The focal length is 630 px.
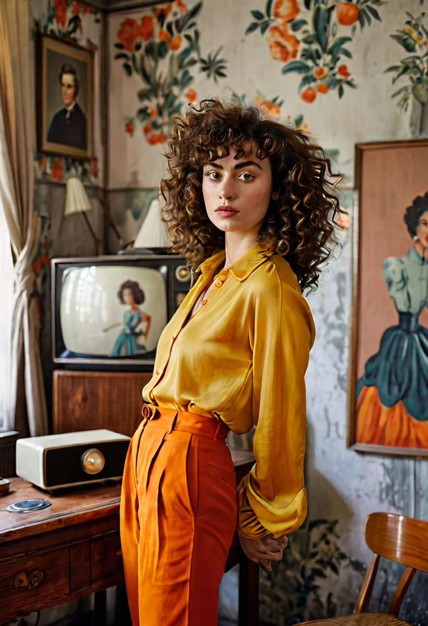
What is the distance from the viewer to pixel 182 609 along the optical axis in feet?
3.69

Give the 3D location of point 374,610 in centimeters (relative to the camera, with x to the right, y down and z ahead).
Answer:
(55, 102, 217)

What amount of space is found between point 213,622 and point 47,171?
161 cm

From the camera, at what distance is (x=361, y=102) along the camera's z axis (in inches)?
83.8

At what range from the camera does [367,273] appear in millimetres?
2152

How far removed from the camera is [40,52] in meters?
2.14

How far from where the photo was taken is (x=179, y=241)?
1.44 metres

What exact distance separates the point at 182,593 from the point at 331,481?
1207 millimetres

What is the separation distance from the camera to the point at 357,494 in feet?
7.23

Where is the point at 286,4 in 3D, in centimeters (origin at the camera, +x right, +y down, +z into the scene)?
(25, -107, 219)

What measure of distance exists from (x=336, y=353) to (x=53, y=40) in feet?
4.84

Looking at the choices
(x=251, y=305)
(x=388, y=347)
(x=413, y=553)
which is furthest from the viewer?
(x=388, y=347)

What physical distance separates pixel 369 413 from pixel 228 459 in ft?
3.54

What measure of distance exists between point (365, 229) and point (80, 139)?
1.10 metres

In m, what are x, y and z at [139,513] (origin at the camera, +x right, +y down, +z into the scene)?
(-0.15, 0.39, 1.23)

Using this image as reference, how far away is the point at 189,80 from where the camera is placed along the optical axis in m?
2.34

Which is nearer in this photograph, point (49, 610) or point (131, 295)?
point (131, 295)

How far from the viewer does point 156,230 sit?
2.07 metres

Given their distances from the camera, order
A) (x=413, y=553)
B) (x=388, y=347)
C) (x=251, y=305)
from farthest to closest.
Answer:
(x=388, y=347) > (x=413, y=553) > (x=251, y=305)

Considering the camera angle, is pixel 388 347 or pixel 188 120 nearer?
pixel 188 120

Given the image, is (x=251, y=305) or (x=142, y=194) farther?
(x=142, y=194)

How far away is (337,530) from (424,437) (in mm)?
458

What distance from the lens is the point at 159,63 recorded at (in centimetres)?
239
